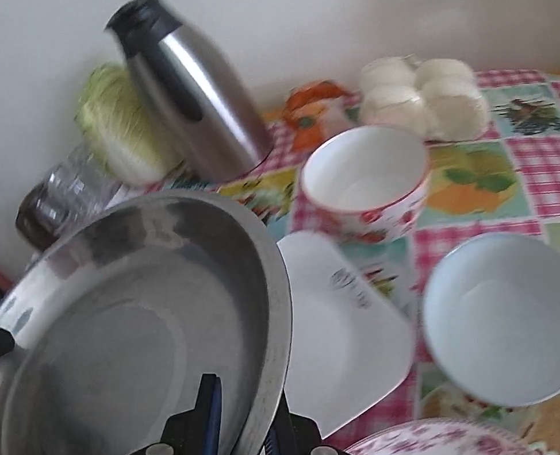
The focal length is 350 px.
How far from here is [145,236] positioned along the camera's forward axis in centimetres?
20.9

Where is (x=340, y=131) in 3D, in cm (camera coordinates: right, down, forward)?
(7.4, -11.7, 41.1)

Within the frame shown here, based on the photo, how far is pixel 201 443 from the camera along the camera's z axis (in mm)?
74

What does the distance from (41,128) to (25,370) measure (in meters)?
0.719

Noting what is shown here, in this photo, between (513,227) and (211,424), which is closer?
(211,424)

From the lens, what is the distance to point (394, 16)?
17.69 inches

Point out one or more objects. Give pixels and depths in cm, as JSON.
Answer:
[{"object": "steel pan", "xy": [127, 341], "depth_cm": 17.3}]

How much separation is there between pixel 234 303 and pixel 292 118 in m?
0.340

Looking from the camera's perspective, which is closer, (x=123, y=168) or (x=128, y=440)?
(x=128, y=440)

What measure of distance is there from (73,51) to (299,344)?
661mm

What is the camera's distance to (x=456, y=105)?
0.319 meters

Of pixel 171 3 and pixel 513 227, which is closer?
pixel 513 227

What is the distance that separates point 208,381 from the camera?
103mm

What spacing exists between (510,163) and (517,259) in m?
0.157

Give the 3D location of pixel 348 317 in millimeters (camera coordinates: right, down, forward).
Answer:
(53, 67, 259)

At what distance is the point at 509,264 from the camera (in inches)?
8.09

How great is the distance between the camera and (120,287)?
0.203 metres

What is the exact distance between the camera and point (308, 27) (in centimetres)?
49.1
